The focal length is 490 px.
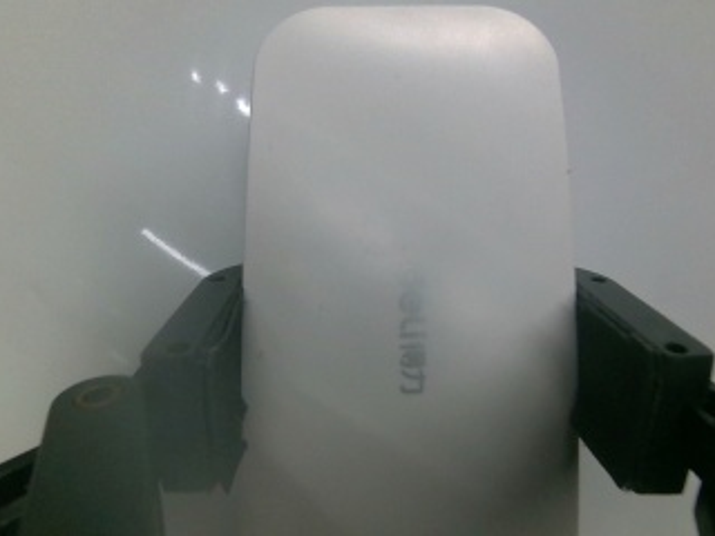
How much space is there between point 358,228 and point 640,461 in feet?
0.186

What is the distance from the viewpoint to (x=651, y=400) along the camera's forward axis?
7.0cm

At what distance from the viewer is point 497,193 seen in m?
0.087

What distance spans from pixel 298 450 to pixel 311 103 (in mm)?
62

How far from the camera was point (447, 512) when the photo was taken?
8.3cm

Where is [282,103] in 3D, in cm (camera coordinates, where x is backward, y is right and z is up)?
(-9.0, -1.4, 3.1)

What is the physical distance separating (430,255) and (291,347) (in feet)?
0.095

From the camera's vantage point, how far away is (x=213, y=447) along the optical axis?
2.87 inches

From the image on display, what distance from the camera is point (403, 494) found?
83 millimetres

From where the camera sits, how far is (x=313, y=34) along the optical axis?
9.3cm

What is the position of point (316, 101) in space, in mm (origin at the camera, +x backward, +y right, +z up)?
(-90, -8, 31)

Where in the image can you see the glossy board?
[27,144]

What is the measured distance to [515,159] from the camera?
0.089 metres

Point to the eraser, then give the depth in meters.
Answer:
(405, 278), 0.085 meters

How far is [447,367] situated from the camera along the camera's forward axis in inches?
3.29
